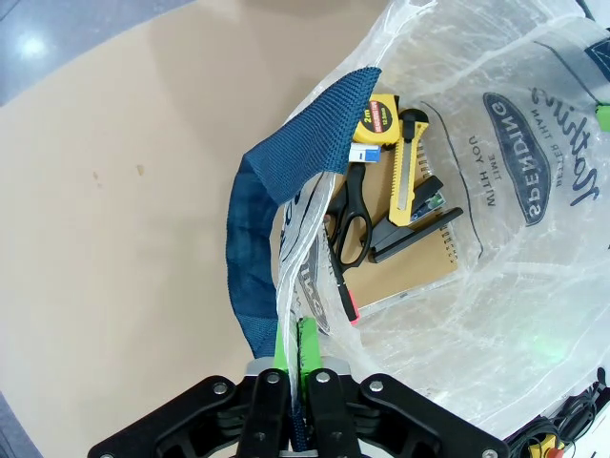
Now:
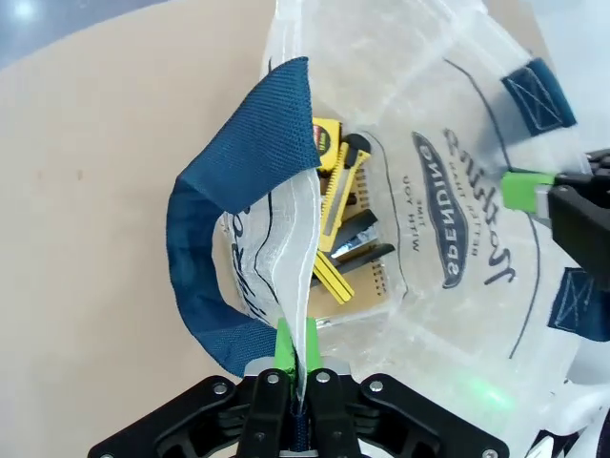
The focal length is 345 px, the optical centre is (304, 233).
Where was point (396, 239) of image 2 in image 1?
[465, 200]
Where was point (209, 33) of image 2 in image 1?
[256, 24]
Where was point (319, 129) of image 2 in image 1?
[379, 104]
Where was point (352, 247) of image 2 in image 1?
[420, 215]
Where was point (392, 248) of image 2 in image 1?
[460, 211]
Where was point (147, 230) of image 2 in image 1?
[220, 217]
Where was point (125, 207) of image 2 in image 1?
[194, 196]
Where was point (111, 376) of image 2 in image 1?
[189, 373]
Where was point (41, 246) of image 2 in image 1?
[106, 246]
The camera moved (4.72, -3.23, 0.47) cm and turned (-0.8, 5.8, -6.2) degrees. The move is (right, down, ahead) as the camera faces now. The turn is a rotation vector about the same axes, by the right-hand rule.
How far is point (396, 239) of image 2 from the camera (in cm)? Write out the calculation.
Match in image 1: (465, 200)
Lens distortion: too large to triangulate
Depth by eye ~ 38.0 cm
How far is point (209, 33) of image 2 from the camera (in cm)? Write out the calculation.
Match in image 1: (256, 24)
Lens distortion: too large to triangulate
Depth by eye ~ 35.9 cm
